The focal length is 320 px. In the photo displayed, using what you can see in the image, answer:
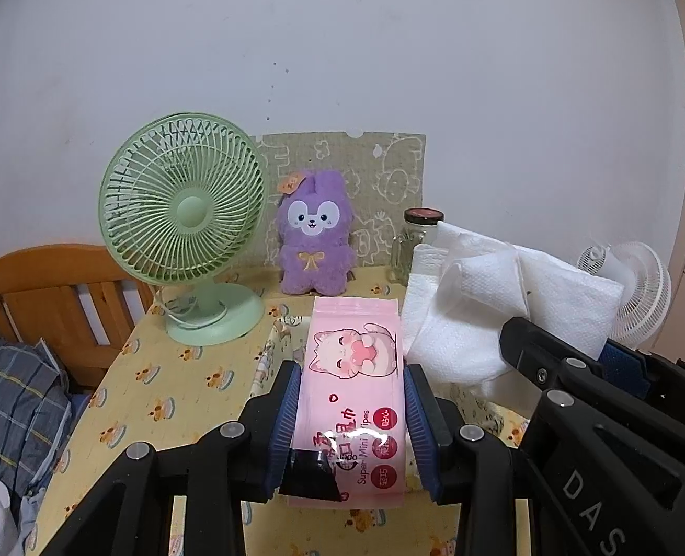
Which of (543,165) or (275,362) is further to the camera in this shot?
(543,165)

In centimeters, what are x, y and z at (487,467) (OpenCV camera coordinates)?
(3.2, 4.3, 5.8)

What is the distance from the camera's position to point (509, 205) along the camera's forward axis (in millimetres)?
661

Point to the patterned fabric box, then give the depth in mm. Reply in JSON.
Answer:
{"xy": [270, 355], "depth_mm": 286}

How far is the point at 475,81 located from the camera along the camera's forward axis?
0.536 m

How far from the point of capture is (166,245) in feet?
1.091

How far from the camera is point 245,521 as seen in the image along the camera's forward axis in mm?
215

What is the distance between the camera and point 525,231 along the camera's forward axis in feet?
2.272

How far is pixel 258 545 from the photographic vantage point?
7.66 inches

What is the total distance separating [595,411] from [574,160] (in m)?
0.842

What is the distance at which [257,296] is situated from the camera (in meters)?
0.559

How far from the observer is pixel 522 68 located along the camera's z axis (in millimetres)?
520

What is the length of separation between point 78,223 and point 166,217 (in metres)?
0.502

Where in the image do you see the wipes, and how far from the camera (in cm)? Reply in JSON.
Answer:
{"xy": [353, 381], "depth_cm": 11.6}

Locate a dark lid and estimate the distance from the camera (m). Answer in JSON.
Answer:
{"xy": [423, 217], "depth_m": 0.539}

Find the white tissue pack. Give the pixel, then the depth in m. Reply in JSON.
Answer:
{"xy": [513, 298], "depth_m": 0.112}

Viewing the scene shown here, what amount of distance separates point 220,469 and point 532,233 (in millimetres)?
824

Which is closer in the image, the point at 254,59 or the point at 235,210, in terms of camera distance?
the point at 235,210

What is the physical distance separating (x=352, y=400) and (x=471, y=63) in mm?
689

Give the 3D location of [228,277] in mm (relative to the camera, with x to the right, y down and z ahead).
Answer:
(-233, -1, 633)

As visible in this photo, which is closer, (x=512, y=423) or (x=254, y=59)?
(x=512, y=423)
